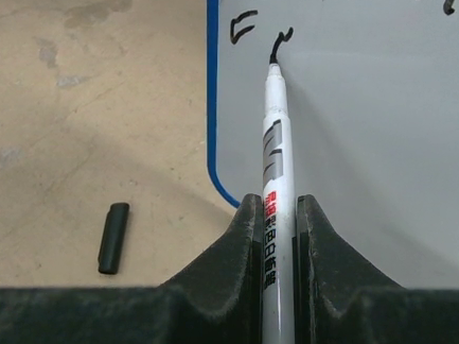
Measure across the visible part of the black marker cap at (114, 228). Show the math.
Actual size ≈ 4.2 cm
Opposite edges: (106, 273), (120, 203)
Apparent size = √((120 - 106)² + (273 - 203)²) = 71 px
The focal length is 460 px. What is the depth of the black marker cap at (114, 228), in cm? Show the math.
Distance = focal length · actual size / apparent size = 460 · 4.2 / 71 = 27.2 cm
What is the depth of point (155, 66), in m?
0.345
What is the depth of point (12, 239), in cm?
28.5
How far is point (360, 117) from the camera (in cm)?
17.4
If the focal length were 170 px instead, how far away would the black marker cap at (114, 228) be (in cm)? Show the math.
Distance = focal length · actual size / apparent size = 170 · 4.2 / 71 = 10.1 cm
